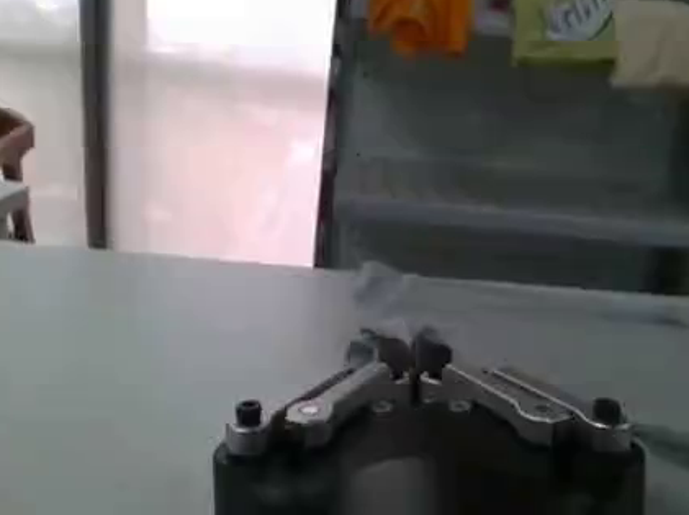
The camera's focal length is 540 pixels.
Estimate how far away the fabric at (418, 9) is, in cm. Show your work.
Real span ~ 18.0 cm
Endpoints: (369, 9), (470, 9)
Span in the image = 470 - 369 = 101 px
Distance from the camera = focal length * real span / span in the image = 540 * 18.0 / 101 = 96.2 cm
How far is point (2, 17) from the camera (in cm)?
151.3
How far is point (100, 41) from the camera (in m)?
1.521
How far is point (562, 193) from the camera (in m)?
1.268
